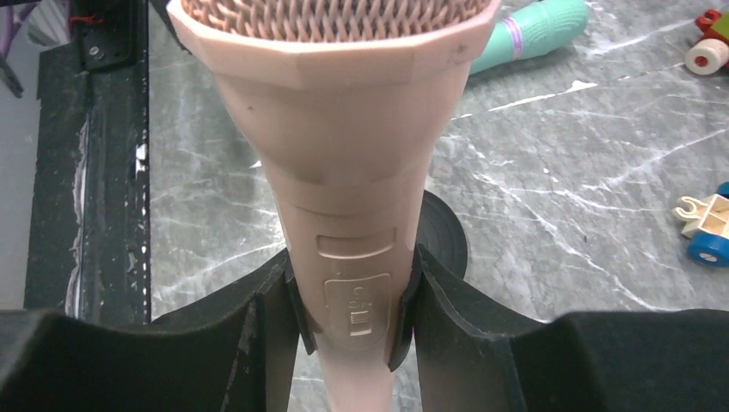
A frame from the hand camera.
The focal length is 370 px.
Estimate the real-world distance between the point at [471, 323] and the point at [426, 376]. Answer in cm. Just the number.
4.0
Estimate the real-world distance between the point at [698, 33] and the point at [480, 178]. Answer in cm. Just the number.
24.6
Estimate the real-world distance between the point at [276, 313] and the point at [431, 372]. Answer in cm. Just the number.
4.3
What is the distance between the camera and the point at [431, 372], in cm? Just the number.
9.2
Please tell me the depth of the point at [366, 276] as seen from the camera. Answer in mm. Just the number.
96
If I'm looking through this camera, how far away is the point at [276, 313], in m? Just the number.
0.100
